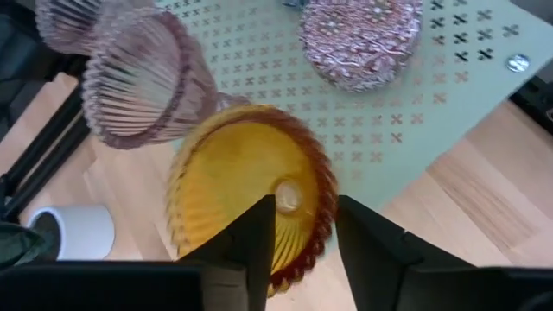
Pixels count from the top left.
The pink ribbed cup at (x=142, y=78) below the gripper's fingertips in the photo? No.
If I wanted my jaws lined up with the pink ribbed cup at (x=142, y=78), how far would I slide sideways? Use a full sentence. The off-center distance of the pink ribbed cup at (x=142, y=78) from the gripper centerline is 7.9 cm to the left.
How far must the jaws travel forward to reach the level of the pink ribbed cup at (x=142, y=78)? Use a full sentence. Along where the gripper points, the separation between its tips and the pink ribbed cup at (x=142, y=78) is 4.9 cm.
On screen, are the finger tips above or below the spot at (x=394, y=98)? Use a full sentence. In the image, the finger tips are below the spot at (x=394, y=98).
